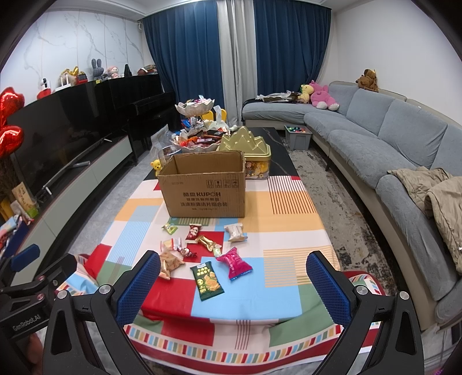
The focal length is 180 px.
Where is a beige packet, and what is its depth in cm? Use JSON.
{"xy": [235, 232], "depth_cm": 44.1}
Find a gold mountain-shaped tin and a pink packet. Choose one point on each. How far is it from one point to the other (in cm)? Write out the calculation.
Gold mountain-shaped tin: at (251, 150), depth ≈ 61.6 cm
Pink packet: at (234, 262), depth ≈ 36.8 cm
Gap in the image plane ≈ 31.7 cm
Depth gap = 61.6 - 36.8 = 24.8 cm
Distance = sqrt(gap in the image plane^2 + depth gap^2) = sqrt(31.7^2 + 24.8^2) = 40.2 cm
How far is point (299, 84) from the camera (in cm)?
228.1
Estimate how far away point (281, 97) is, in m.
2.010
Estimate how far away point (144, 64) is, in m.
2.145
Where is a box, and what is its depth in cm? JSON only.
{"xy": [206, 191], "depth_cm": 46.0}
